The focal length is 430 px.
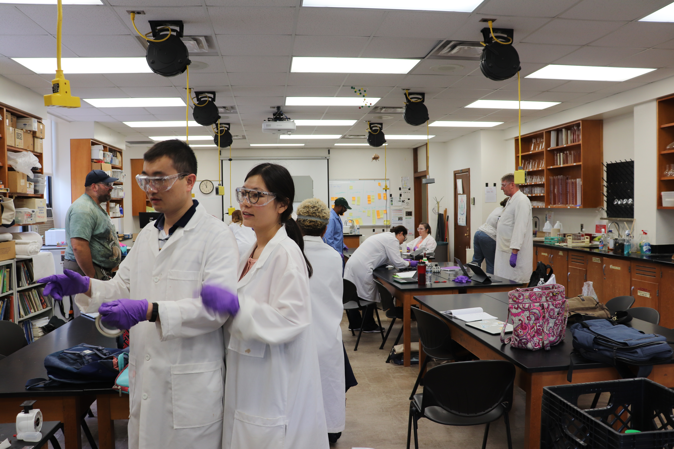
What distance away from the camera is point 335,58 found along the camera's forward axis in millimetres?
4527

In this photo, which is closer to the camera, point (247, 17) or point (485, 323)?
point (485, 323)

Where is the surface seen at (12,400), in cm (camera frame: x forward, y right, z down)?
(186, -140, 76)

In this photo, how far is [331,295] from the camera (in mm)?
2486

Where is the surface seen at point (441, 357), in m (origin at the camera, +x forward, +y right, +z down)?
(3.04, 0.74, 0.94)

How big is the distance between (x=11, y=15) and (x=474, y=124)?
7181 millimetres

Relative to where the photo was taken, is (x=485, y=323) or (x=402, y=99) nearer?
(x=485, y=323)

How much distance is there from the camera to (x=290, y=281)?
1426 millimetres

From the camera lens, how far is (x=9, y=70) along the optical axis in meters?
4.71

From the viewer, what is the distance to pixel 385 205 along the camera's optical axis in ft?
38.2

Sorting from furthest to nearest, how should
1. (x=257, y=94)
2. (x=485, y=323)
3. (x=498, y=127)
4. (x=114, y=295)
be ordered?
(x=498, y=127)
(x=257, y=94)
(x=485, y=323)
(x=114, y=295)

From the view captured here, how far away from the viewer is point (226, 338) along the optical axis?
152 centimetres

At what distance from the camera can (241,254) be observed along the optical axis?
73.4 inches

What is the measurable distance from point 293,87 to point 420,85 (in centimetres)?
162

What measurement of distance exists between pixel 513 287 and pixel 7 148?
5656 mm

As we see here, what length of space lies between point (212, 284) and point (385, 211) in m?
10.4

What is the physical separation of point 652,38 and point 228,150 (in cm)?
908

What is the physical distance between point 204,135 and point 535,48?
6561 millimetres

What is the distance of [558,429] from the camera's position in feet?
4.03

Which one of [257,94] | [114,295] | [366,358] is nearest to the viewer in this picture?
[114,295]

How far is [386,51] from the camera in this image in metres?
4.29

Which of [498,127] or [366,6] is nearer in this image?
[366,6]

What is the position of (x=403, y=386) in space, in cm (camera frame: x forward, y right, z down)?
(373, 57, 141)
